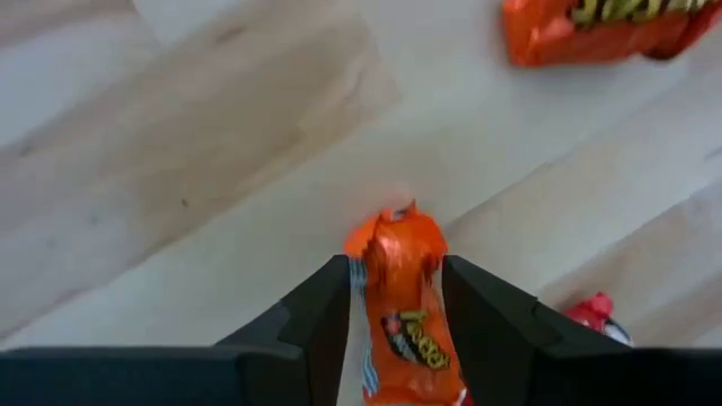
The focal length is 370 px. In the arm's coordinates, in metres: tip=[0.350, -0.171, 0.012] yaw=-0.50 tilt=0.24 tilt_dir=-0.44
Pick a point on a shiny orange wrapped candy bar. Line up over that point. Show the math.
Shiny orange wrapped candy bar: at (402, 305)
Where the gripper would land: (397, 270)
Error right in the picture ≈ -0.002 m
Error up in the picture ≈ -0.005 m
Picture right, in the arm's axes = (cos(yaw), sin(yaw)) = (cos(-0.50), sin(-0.50)) = (0.878, -0.479)
Picture up, in the arm's axes = (-sin(yaw), cos(yaw)) = (0.479, 0.878)
Move = error right × picture right + error up × picture up = -0.002 × (0.878, -0.479) + (-0.005) × (0.479, 0.878) = (-0.004, -0.003) m
Target = tip + move = (0.350, -0.171) + (-0.004, -0.003) = (0.346, -0.174) m
Length of the move = √((-0.004)² + (-0.003)²) = 0.005 m
Lined up already (within 0.02 m)? 0.005 < 0.02, so yes
